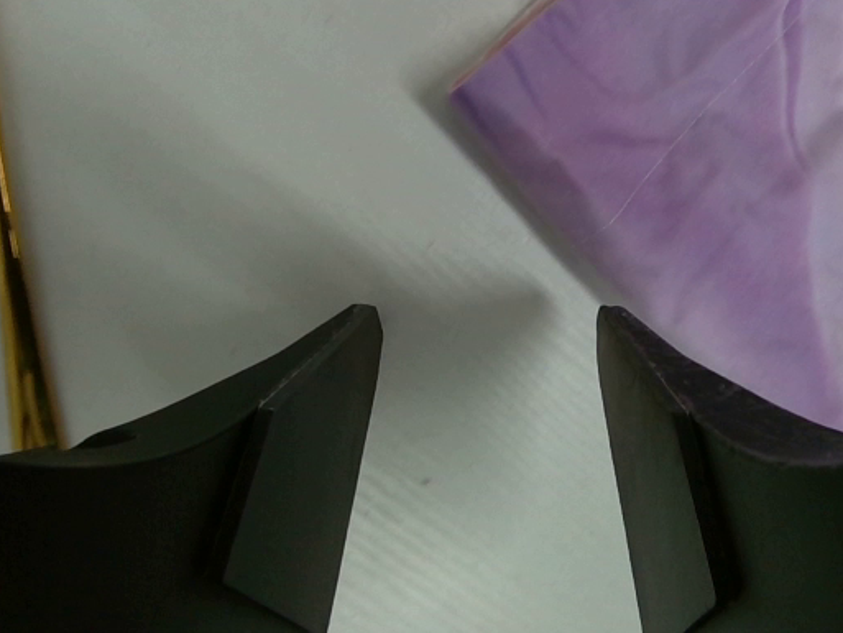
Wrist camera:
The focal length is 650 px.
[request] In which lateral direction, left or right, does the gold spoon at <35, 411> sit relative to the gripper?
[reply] Left.
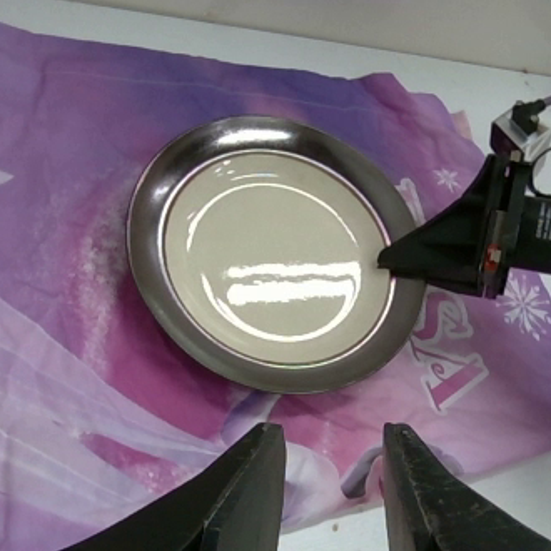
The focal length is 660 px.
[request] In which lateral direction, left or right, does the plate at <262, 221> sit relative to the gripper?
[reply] Left.
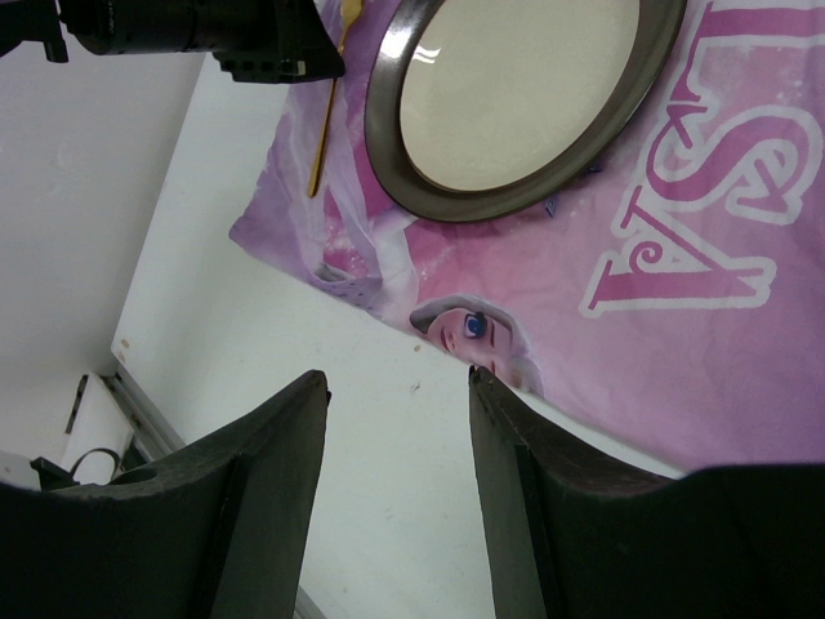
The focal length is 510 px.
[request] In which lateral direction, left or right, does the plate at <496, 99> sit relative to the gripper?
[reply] Right.
